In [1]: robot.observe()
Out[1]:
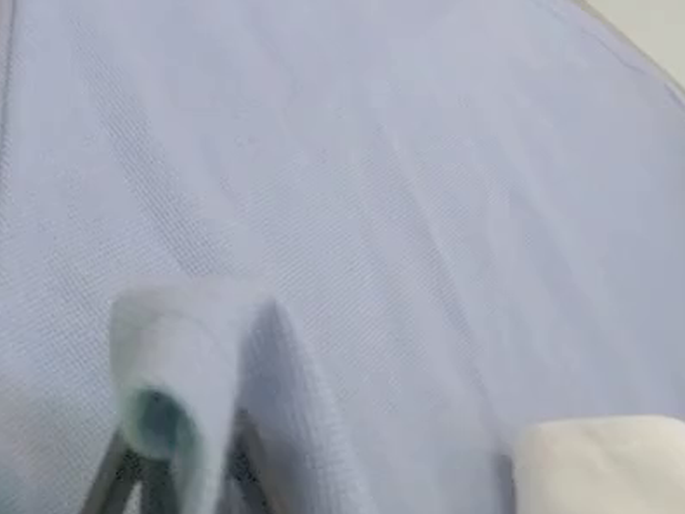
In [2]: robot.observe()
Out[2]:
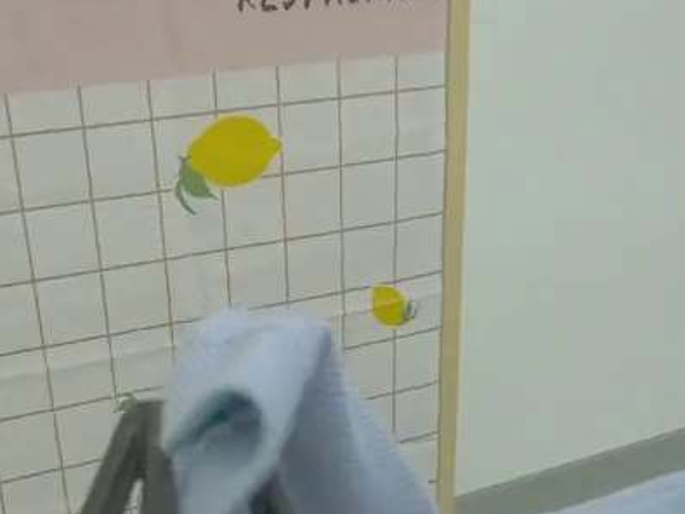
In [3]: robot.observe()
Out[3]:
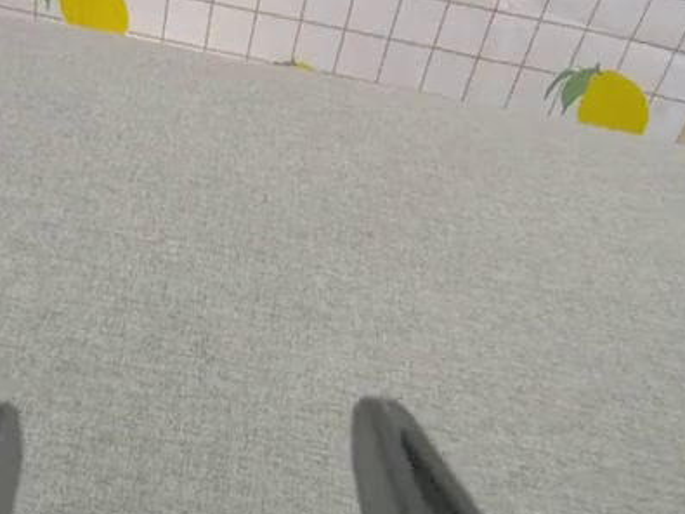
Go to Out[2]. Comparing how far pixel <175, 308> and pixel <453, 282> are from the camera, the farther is pixel <453, 282>.
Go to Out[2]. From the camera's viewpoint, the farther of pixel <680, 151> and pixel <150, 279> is pixel <680, 151>.
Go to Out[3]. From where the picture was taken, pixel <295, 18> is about 96.8 cm away.
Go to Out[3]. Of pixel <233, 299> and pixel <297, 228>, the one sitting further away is pixel <297, 228>.
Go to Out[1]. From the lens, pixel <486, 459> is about 20.1 cm away.
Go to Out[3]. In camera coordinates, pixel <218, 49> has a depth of 97.4 cm.
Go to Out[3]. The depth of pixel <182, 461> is 21.5 cm.
